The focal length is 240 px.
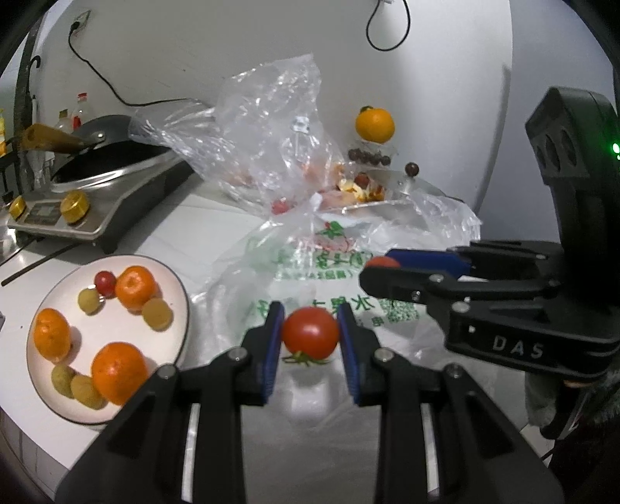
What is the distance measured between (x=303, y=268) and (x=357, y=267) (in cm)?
6.9

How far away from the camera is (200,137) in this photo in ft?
1.214

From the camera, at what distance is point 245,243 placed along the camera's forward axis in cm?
25.1

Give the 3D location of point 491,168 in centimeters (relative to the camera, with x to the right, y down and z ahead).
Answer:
(72.7, -32.5, 70.1)

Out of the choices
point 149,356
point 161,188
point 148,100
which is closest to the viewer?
point 149,356

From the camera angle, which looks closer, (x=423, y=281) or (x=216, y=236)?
(x=423, y=281)

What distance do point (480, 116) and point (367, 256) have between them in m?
0.783

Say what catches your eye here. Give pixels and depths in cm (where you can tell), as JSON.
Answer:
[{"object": "crumpled clear bag", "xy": [271, 128]}, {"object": "cooker", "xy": [101, 186]}, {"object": "white plate", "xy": [50, 403]}, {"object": "flat printed plastic bag", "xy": [329, 264], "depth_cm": 28.6}, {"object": "red tomato", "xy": [310, 332], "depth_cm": 10.2}]

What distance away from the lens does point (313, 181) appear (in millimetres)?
372

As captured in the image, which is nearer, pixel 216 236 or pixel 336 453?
pixel 336 453

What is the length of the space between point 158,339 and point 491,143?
107.2 centimetres

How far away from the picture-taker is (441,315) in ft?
0.282

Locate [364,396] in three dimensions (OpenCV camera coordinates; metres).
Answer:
(0.018, 0.048, 0.065)

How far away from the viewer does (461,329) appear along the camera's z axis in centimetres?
6.6

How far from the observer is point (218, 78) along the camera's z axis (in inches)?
18.59

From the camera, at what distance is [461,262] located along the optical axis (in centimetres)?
12.3

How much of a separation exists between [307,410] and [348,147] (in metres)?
0.562

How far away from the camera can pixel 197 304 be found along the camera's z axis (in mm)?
194
